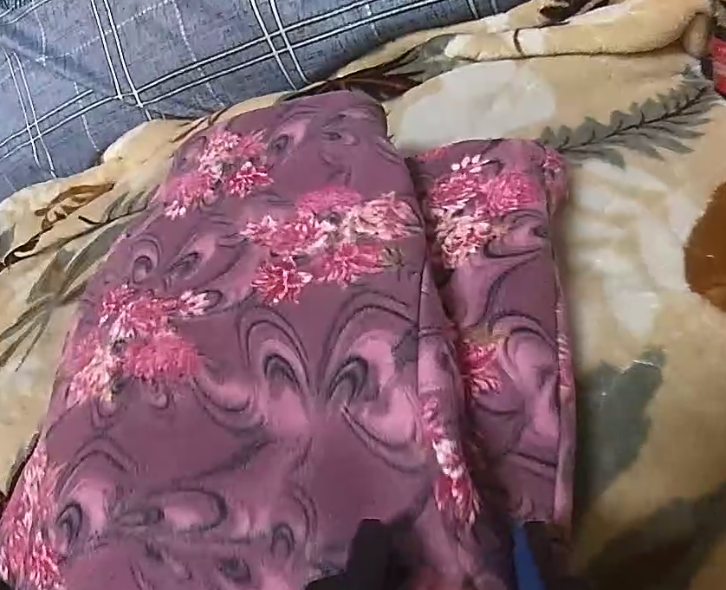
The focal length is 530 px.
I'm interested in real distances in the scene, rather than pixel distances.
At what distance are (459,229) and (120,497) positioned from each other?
135mm

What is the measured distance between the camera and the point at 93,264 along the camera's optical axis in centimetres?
36.8

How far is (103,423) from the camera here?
0.480 feet

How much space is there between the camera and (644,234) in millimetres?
189

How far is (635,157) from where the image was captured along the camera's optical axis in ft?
0.713

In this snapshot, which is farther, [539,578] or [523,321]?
[523,321]

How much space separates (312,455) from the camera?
0.428ft

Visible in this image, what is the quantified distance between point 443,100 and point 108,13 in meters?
0.328

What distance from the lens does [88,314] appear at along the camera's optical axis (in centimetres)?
21.4

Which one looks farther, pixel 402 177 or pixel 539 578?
pixel 402 177

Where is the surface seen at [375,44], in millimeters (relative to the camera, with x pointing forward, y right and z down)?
(366, 3, -187)

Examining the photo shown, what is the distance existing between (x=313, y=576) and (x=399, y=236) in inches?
4.12

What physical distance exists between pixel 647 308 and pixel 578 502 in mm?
73

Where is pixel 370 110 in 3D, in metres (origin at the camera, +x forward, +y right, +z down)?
(0.222, 0.001, -0.080)

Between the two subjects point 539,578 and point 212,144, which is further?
point 212,144

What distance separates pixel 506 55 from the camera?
309 mm

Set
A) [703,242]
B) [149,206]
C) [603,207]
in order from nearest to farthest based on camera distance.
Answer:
[703,242] < [603,207] < [149,206]

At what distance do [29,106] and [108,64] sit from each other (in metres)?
0.120

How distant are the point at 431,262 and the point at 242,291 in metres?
0.065

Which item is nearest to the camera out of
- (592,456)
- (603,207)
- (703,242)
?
(592,456)

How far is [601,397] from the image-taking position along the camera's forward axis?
15.7 cm

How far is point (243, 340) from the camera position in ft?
0.538

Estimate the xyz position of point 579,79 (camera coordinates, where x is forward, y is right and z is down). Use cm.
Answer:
(28.3, 12.2, -13.5)
